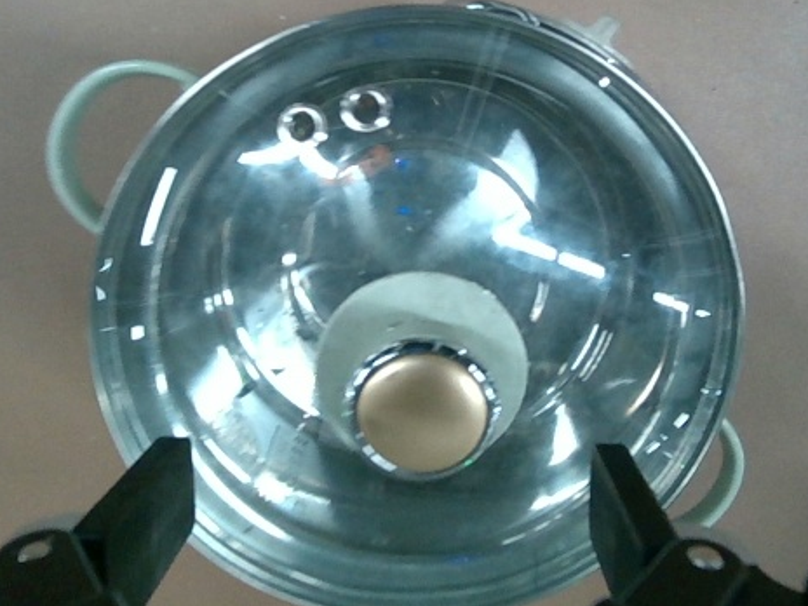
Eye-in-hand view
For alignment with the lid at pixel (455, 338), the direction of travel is right.
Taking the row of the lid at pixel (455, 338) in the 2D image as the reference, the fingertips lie below it.
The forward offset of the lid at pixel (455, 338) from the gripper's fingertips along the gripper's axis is 4.1 cm.
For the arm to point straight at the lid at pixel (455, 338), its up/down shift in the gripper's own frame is 2.4 cm up.
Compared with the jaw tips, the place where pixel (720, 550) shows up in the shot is lower.
